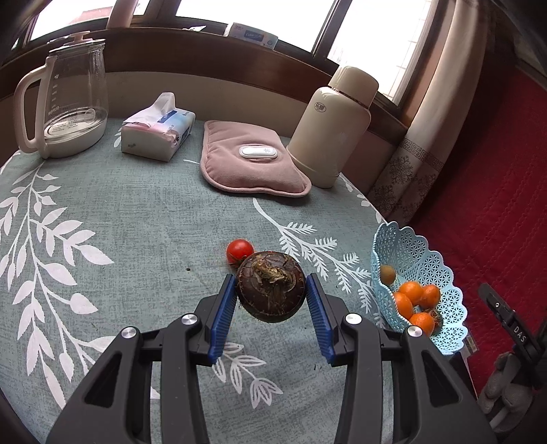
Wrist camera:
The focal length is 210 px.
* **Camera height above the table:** 17.0 cm.
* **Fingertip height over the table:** 6.2 cm.
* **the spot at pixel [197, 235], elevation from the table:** 0.0 cm.
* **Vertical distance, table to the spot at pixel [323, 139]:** 8.2 cm.
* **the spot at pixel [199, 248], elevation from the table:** 0.0 cm.
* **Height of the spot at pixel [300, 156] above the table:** 3.0 cm.
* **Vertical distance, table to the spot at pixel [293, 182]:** 2.5 cm.
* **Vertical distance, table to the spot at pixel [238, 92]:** 7.4 cm.
